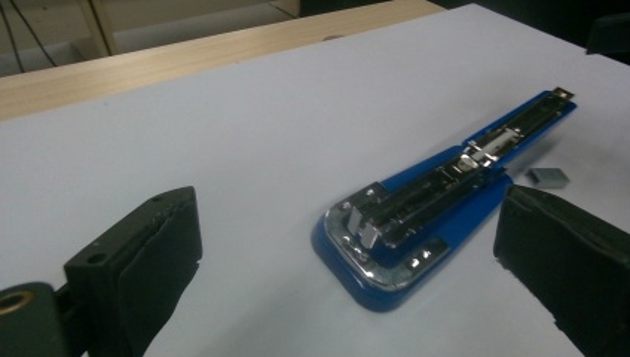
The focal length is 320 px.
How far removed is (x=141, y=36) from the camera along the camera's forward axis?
1229 millimetres

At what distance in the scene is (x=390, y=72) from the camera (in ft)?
1.004

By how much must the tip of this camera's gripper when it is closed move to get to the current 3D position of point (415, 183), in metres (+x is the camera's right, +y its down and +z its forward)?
(0.041, -0.004, 0.050)

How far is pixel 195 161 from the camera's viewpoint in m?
0.199

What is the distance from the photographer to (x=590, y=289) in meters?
0.065

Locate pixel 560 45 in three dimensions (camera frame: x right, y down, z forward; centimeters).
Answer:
(31.2, -16.7, 40.3)

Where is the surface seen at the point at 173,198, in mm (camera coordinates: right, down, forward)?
(-36, 5, 82)

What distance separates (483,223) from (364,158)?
3.26 inches

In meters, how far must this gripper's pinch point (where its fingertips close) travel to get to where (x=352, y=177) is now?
0.094

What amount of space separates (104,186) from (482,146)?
0.219m

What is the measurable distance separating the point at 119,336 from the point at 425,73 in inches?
12.59

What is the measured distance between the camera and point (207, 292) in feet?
0.477

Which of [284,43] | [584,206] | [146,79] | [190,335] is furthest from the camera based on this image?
[284,43]

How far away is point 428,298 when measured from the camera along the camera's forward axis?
0.510 feet

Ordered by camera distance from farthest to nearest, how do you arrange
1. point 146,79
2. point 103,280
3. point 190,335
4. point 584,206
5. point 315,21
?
point 315,21
point 146,79
point 584,206
point 190,335
point 103,280

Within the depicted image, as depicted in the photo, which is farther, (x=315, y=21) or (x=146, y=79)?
(x=315, y=21)

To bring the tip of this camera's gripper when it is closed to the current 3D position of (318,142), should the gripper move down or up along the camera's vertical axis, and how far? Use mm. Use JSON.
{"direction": "up", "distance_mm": 32}

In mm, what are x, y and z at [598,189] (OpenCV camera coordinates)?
(200, 8, 224)

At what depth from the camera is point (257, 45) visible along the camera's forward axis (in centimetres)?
35.9

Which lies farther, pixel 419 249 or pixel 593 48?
pixel 593 48

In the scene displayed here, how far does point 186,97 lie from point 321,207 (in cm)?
13.9

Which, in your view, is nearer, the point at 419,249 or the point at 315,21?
the point at 419,249

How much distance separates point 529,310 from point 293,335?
117 millimetres

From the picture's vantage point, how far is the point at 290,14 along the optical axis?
62.86 inches

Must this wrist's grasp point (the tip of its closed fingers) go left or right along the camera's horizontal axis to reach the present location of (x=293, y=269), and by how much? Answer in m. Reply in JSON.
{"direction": "left", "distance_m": 0.021}

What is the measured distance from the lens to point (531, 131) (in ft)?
0.676

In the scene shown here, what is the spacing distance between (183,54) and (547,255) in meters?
0.348
